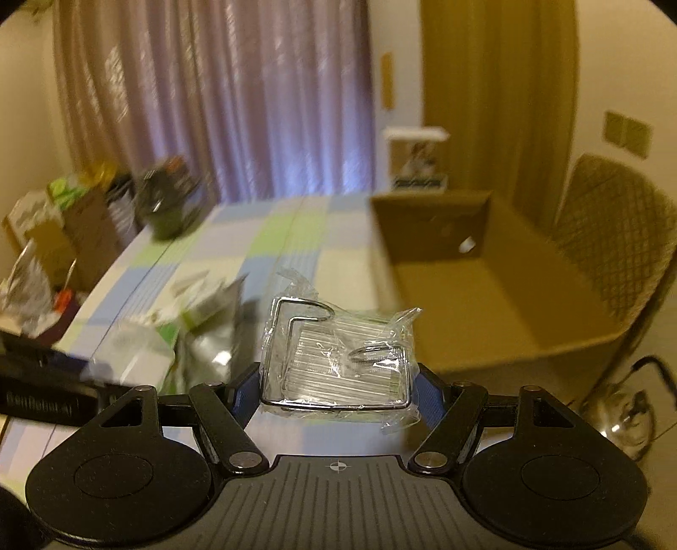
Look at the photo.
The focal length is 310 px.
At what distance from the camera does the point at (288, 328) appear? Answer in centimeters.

14.0 cm.

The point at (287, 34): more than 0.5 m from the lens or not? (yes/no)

Yes.

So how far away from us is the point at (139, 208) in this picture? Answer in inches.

23.7 in.

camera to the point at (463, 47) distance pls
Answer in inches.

21.7 in.

